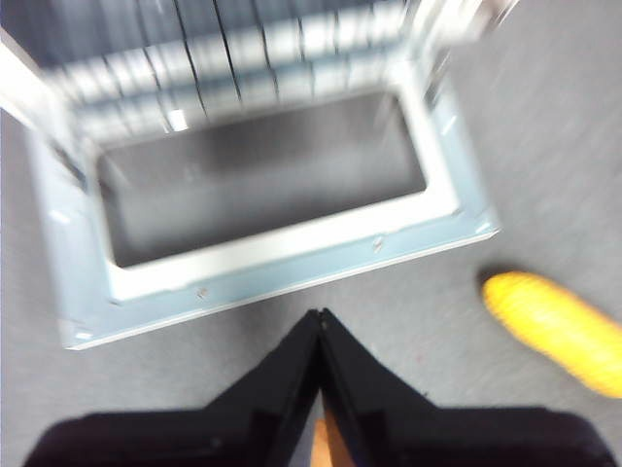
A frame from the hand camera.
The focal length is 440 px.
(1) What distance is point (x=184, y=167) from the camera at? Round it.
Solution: 14 inches
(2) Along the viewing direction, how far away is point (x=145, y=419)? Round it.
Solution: 2 inches
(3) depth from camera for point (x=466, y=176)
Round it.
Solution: 13 inches
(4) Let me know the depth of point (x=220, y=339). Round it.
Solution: 13 inches
